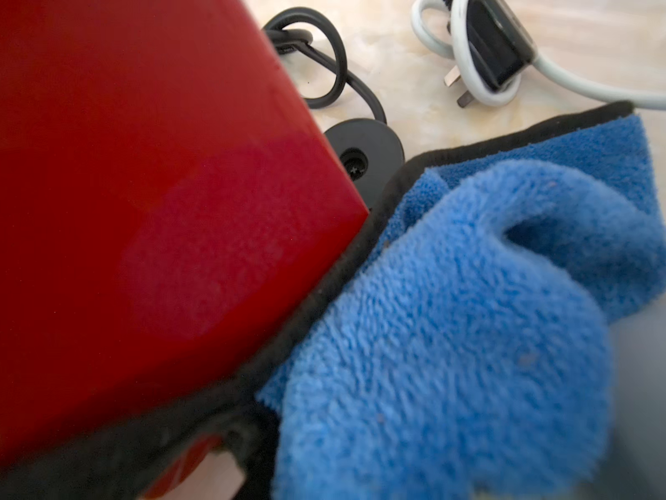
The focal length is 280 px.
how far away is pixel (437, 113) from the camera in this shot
Roughly 0.161m.
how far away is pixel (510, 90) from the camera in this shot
Roughly 0.142m.
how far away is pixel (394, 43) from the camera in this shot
Roughly 0.188m.
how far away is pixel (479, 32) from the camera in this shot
Roughly 0.132m.
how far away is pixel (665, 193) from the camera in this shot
Roughly 0.118m.
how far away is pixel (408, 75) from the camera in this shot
Roughly 0.176m.
